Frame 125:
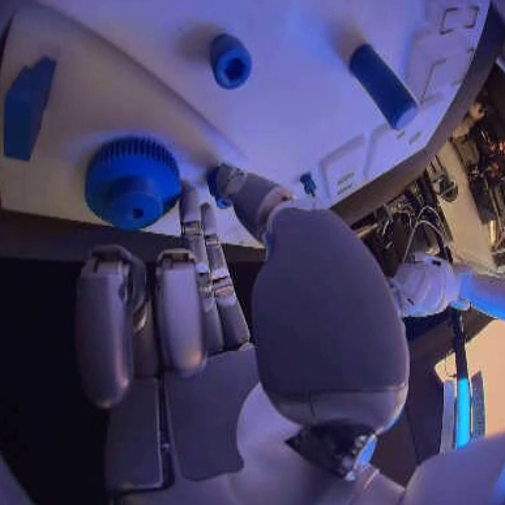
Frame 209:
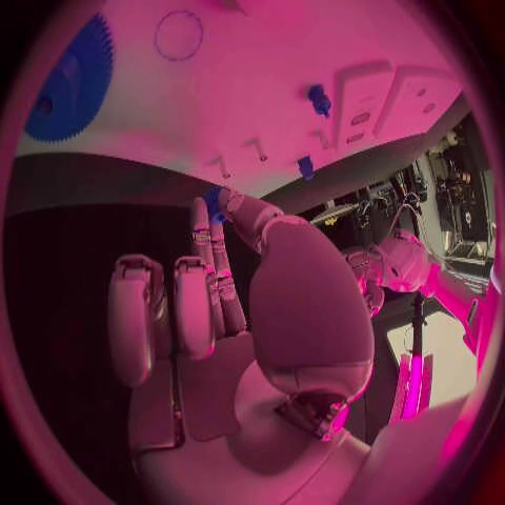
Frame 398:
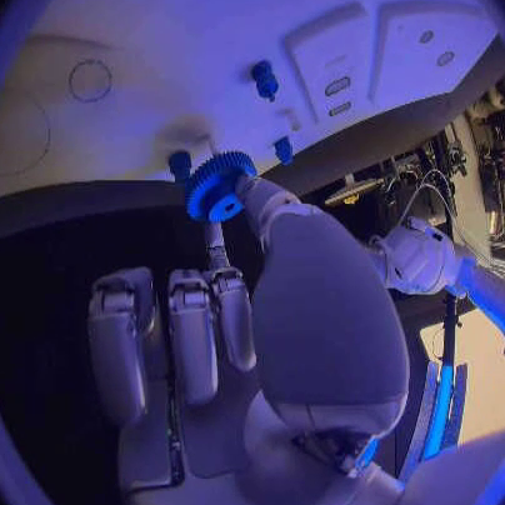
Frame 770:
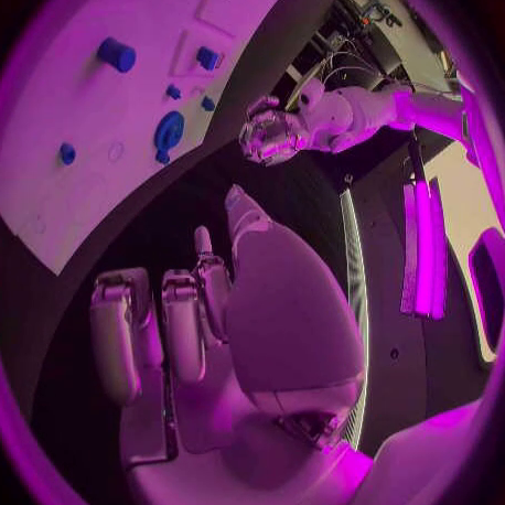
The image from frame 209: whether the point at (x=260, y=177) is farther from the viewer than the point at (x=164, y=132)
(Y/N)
Y.
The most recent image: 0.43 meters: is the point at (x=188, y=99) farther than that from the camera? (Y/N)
N.
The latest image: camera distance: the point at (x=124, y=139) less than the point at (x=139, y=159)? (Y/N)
Y.
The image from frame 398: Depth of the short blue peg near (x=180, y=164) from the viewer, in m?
0.145 meters.
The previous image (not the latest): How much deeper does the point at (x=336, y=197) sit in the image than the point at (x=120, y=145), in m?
1.335 meters.
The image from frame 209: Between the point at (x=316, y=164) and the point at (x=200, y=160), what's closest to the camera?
That would be the point at (x=200, y=160).
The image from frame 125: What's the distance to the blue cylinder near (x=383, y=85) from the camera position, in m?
Approximately 0.055 meters.
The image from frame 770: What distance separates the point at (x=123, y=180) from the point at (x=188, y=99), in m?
The distance is about 0.158 meters.
